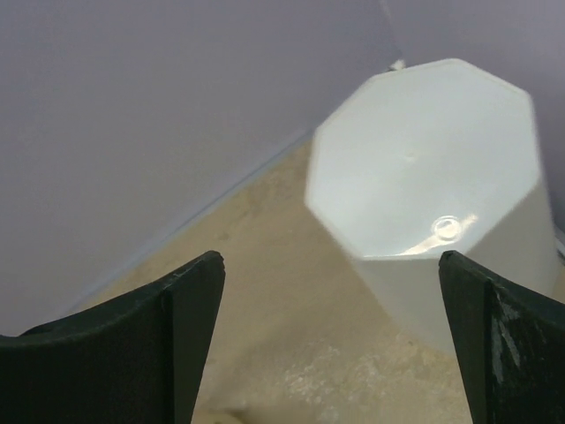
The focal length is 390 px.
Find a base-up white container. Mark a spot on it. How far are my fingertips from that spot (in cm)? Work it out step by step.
Where the fingertips would meet: at (331, 257), depth ~ 15.0 cm
Base-up white container: at (425, 178), depth ~ 24.5 cm
Ahead = object depth - fingertip depth = 24.5 - 15.0 = 9.5 cm
Right of the fingertips ~ 5.9 cm
Down from the fingertips ~ -4.0 cm
Total distance = sqrt(ahead**2 + right**2 + down**2) = sqrt(9.5**2 + 5.9**2 + (-4.0)**2) = 11.9 cm
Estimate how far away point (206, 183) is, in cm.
70.3
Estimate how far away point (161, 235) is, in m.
0.741
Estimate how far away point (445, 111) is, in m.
0.260
